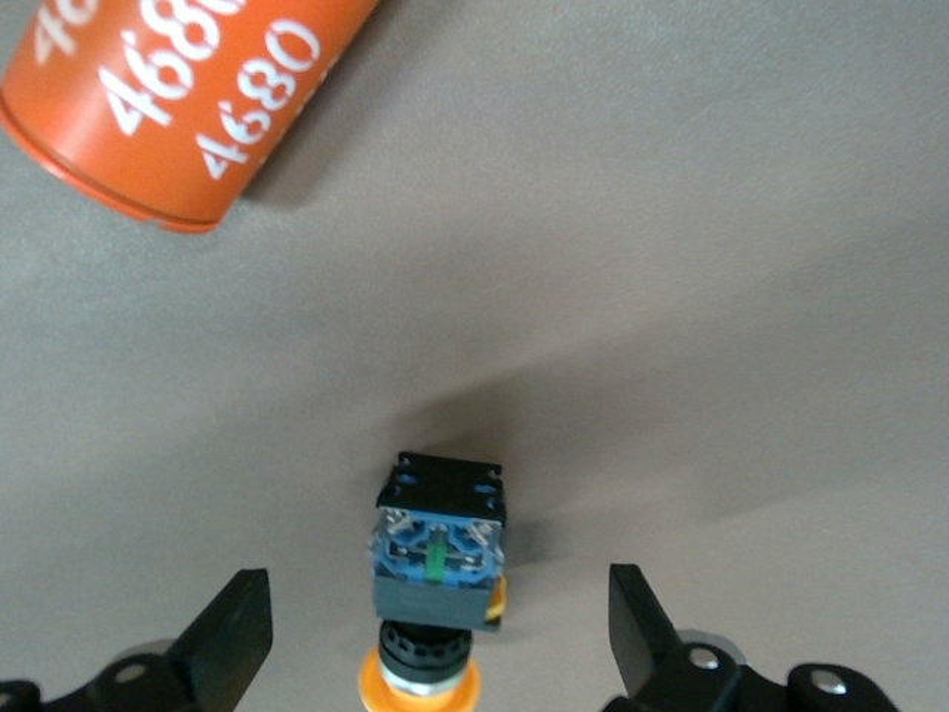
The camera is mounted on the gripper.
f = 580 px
Operator: Say the move that gets the fingers lined up with the orange-capped button at <438, 543>. (in cm)
Robot: 0.1 cm to the left, 1.4 cm up
